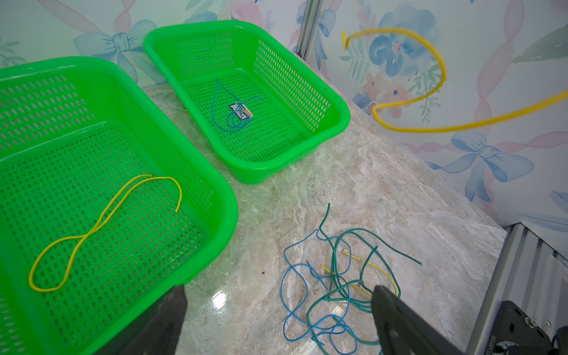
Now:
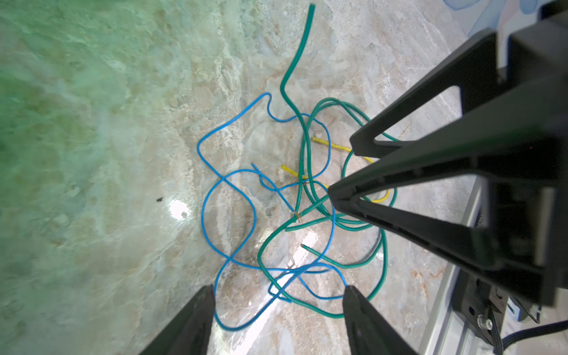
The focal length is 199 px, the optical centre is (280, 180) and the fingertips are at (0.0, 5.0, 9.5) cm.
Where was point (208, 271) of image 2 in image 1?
[280, 317]
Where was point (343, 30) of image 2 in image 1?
[362, 192]
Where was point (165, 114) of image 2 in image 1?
[270, 232]
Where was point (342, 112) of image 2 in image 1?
[360, 238]
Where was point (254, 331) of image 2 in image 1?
out of view
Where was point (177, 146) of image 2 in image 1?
[273, 247]
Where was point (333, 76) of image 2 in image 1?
[355, 217]
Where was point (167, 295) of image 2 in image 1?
[260, 324]
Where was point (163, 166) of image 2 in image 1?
[266, 256]
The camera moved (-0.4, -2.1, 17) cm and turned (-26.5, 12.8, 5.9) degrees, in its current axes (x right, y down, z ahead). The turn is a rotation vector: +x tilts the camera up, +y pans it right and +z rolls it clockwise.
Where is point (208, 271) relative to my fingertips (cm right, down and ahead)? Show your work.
Same point in image 1: (280, 317)
Lens distortion: small, but non-square pixels can throw off triangulation
Depth ≈ 14.0 cm
Right of the camera ≈ -5.0 cm
Down from the camera ≈ 6.0 cm
From the fingertips = (right, down, depth) - fingertips = (-5.0, 6.0, 14.0) - (0.0, 5.0, 9.5) = (-5.0, 1.0, 4.5) cm
Between the fingers? no
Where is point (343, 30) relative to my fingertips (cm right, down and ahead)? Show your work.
Same point in image 1: (362, 192)
Lens distortion: small, but non-square pixels can throw off triangulation
Depth ≈ 22.1 cm
Right of the camera ≈ 7.1 cm
Down from the camera ≈ -15.7 cm
From the fingertips = (right, down, depth) - fingertips = (7.1, -15.7, 22.1) - (0.0, 5.0, 9.5) = (7.1, -20.7, 12.6) cm
Between the fingers? no
